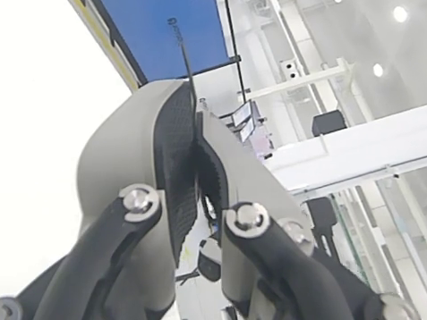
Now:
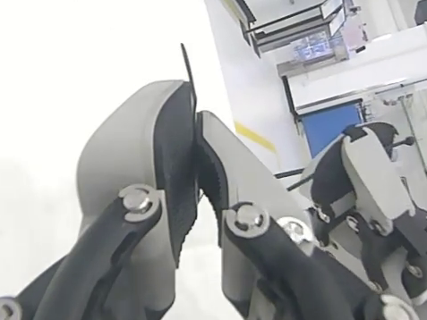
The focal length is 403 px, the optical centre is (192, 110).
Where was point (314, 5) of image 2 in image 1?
[227, 114]
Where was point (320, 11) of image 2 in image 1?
[231, 119]
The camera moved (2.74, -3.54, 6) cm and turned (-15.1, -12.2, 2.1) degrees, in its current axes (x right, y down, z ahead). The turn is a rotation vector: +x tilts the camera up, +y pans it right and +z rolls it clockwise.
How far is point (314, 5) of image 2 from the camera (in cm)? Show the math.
Match in image 1: (227, 114)
Lens distortion: small
Without the rotation = (227, 114) rotated by (15.1, 12.2, -2.1) degrees = (318, 0)
Disparity in y = 0 - 5 = -5 px, too small to triangulate
Depth by eye ≈ 374.5 cm
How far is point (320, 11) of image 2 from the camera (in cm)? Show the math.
Match in image 1: (231, 119)
Lens distortion: small
Without the rotation = (231, 119) rotated by (15.1, 12.2, -2.1) degrees = (322, 5)
Disparity in y = 5 - 11 = -6 px, too small to triangulate
Depth by eye ≈ 373.0 cm
